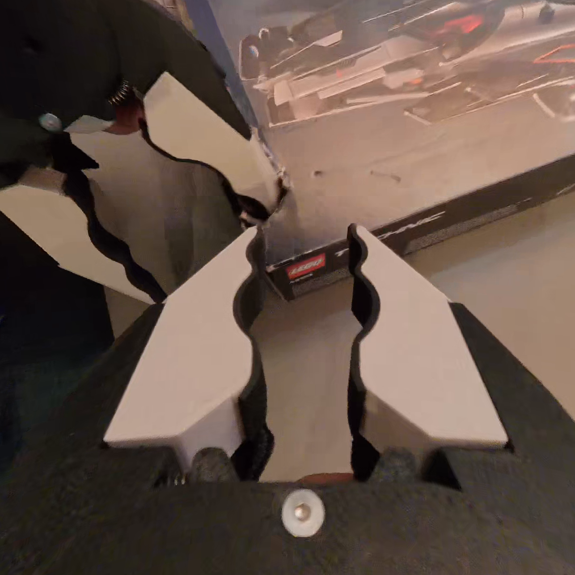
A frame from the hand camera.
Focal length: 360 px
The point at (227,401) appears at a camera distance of 71 mm.
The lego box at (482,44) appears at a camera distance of 183 mm.
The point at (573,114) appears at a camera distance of 165 mm.
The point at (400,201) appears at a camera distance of 163 mm.
